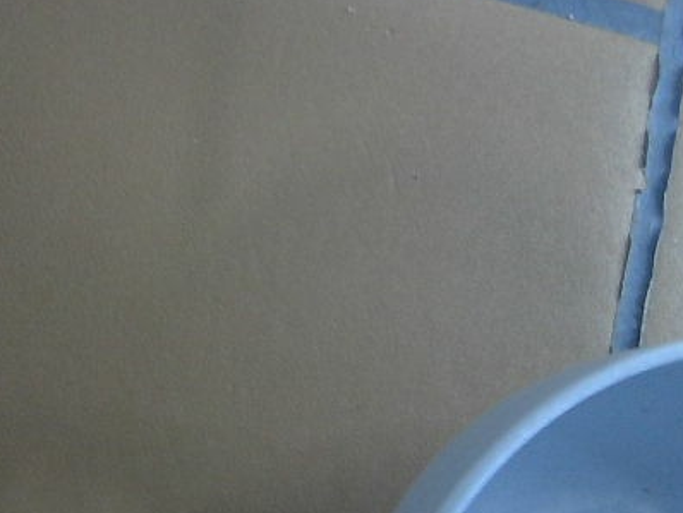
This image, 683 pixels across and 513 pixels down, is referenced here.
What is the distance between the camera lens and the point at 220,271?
0.196 meters

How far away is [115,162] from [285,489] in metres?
0.091

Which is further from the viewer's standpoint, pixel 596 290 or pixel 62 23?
pixel 596 290

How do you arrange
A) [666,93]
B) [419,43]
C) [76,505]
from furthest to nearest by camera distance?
[666,93]
[419,43]
[76,505]

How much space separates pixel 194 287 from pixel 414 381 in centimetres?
6.2

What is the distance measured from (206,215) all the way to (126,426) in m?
0.054

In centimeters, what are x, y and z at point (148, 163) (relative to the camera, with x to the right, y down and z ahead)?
(-4.7, -2.3, 19.2)

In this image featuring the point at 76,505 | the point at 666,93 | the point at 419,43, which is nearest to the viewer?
the point at 76,505

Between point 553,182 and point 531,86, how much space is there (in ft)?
0.088

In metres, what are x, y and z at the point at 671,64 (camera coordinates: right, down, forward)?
(0.094, -0.055, 0.233)

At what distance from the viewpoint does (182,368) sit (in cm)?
19.2

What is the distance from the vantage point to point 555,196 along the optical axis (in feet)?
0.726

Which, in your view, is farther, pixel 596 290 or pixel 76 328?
pixel 596 290

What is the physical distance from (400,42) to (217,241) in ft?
0.235

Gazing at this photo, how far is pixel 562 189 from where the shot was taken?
8.74 inches

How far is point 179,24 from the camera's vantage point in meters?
0.195

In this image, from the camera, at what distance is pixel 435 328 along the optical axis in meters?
0.211

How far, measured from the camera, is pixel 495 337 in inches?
8.47

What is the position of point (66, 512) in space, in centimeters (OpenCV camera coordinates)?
(-6.4, 6.0, 18.4)

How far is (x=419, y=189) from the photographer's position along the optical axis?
0.211 m

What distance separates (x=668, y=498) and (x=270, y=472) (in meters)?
0.096

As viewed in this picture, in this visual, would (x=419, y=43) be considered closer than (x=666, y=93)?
Yes

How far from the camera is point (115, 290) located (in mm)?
189
